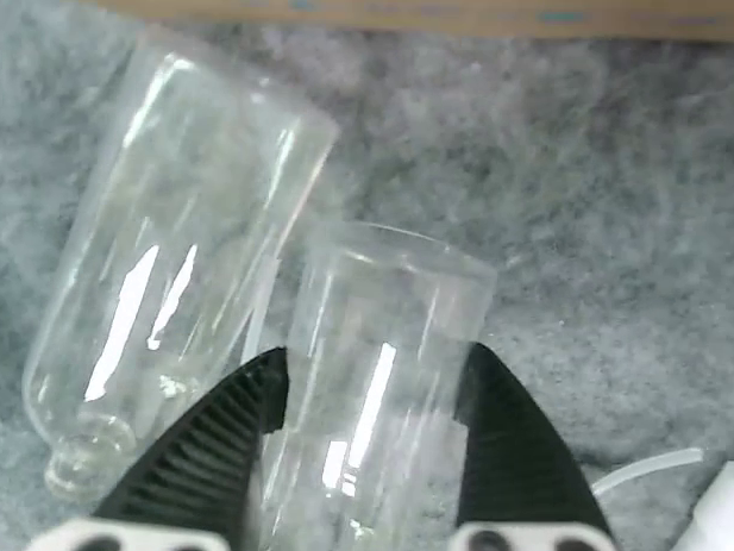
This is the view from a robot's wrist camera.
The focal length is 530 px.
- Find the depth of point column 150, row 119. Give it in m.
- 0.148m
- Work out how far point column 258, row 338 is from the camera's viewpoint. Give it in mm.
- 158mm
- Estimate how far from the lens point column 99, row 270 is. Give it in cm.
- 15.9cm
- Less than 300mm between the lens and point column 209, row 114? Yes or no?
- yes
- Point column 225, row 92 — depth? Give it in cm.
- 14.4cm
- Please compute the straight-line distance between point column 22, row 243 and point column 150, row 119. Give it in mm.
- 55mm
